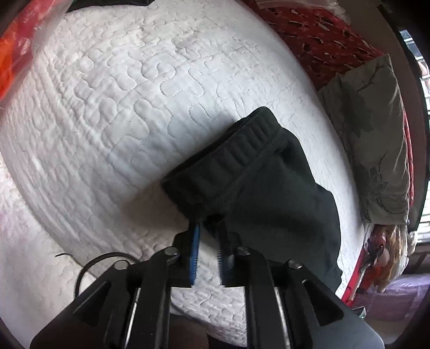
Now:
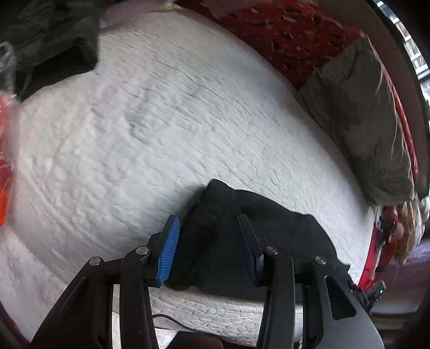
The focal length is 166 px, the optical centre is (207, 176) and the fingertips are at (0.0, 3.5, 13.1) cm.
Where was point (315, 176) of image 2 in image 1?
[328, 163]
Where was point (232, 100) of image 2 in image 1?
[268, 67]
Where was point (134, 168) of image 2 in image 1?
[177, 73]
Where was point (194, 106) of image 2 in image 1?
[237, 56]
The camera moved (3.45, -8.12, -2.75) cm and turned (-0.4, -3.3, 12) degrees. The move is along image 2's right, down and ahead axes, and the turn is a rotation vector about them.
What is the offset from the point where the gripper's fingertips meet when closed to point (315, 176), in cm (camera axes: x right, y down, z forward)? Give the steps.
Same point in image 1: (328, 163)
Lens distortion: too large to triangulate
Depth ≈ 28.4 cm
Right of the camera ≈ 21.8 cm
Down from the camera ≈ 0.0 cm
Offset = (right, down, depth) - fingertips = (21.8, 0.0, 28.4) - (0.0, 3.5, 13.1) = (21.8, -3.5, 15.3) cm
Between the fingers? no
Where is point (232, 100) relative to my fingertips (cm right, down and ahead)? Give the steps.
Same point in image 1: (268, 67)
Lens distortion: too large to triangulate
Depth ≈ 24.0 cm
Right of the camera ≈ 4.0 cm
Down from the camera ≈ -12.1 cm
Offset = (right, down, depth) - fingertips = (4.0, -12.1, 24.0) - (0.0, 3.5, 13.1) = (4.0, -15.6, 10.9) cm
Between the fingers? no
